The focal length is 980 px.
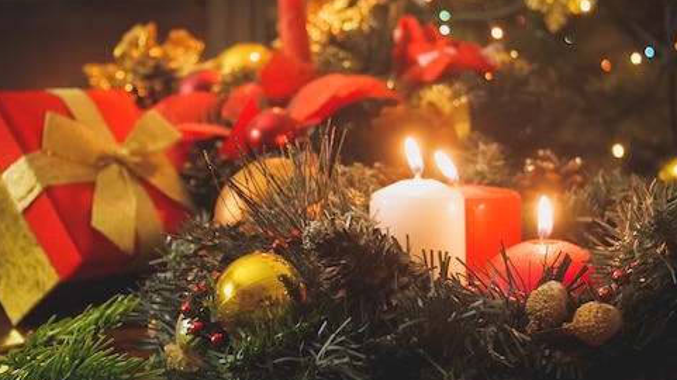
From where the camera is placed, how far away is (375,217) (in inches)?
30.8

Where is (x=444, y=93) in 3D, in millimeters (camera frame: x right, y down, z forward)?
(134, -122, 1246)

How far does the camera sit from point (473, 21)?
166 cm

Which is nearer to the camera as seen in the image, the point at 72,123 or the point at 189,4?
the point at 72,123

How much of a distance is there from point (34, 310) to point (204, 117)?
1.10 feet

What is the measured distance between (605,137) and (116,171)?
2.44 ft

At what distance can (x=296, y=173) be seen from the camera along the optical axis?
2.59 ft

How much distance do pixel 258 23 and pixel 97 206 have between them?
49.8 inches

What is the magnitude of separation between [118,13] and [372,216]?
5.68 ft

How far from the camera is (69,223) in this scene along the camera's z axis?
3.53 feet

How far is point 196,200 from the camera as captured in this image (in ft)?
4.01

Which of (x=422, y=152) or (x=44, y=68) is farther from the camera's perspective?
(x=44, y=68)

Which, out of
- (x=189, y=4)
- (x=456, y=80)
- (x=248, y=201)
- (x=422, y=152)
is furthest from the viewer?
(x=189, y=4)

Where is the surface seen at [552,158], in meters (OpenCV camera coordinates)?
(0.24, -0.04, 1.09)

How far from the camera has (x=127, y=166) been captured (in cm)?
115

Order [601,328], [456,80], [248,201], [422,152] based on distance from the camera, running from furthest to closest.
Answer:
[456,80] → [422,152] → [248,201] → [601,328]

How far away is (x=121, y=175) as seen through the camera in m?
1.14

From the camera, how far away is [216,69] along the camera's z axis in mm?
1540

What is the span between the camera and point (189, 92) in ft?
4.71

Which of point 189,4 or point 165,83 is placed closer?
point 165,83

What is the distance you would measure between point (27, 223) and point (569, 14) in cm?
86

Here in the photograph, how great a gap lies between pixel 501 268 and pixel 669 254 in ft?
0.44

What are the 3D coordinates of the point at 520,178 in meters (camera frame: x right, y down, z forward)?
(0.19, -0.01, 1.05)
